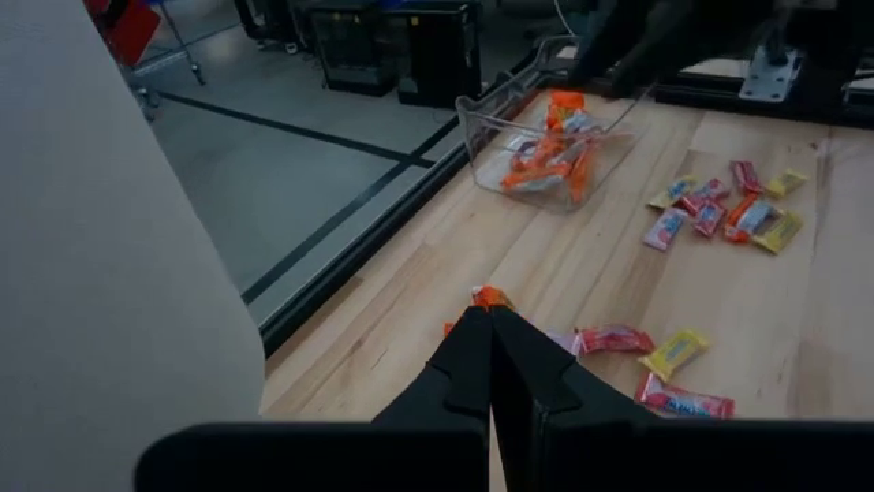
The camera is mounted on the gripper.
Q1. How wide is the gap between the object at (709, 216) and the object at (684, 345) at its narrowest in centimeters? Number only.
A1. 12.4

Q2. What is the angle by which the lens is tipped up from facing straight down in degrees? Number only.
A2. 48

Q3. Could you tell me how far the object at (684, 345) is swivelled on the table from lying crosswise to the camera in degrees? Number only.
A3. 32

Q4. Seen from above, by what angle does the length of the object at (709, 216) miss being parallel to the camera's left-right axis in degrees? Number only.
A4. 49

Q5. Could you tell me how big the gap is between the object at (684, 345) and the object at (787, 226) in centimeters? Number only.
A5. 13.3

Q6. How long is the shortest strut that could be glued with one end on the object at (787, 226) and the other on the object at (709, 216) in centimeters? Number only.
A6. 3.2

